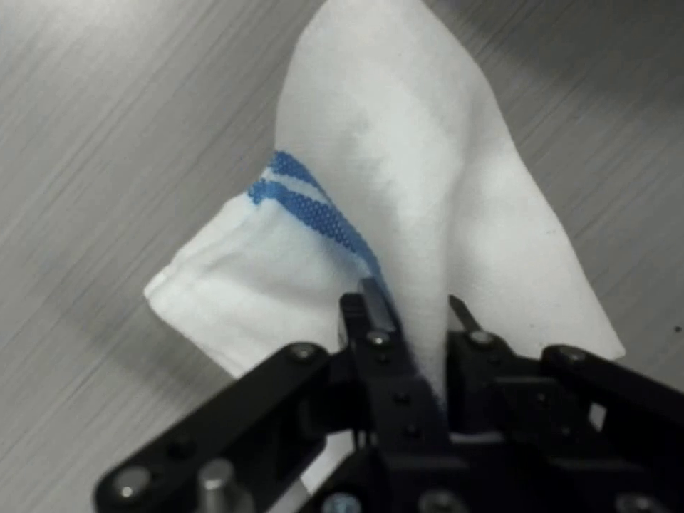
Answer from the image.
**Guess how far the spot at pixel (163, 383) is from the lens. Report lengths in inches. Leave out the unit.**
8.6

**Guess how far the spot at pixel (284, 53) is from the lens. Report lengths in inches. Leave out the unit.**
7.7

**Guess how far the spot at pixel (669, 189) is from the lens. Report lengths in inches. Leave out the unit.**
8.6

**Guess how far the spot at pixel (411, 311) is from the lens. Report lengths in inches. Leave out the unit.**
5.2

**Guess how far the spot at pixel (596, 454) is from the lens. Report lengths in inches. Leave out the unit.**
3.5

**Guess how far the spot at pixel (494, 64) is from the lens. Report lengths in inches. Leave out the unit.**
8.0

